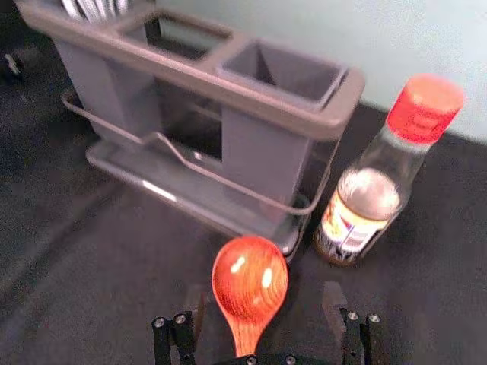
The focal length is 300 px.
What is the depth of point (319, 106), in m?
0.149
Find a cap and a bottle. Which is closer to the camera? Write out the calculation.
Cap: at (427, 106), depth ≈ 14.6 cm
Bottle: at (373, 192), depth ≈ 19.4 cm
Depths: 14.6 < 19.4
Closer to the camera: cap
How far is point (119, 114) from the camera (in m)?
0.250
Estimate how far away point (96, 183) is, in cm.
31.0
